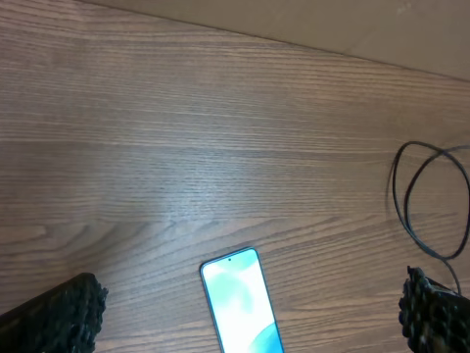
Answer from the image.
Q: Fingertips: closer than 54cm to the phone at (231,274)?
A: yes
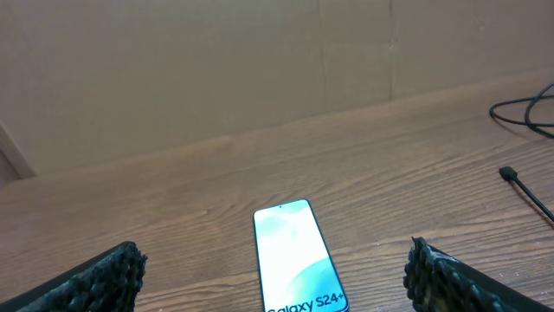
Q: Fingertips: closer than 40cm to the phone at (299,276)?
A: yes
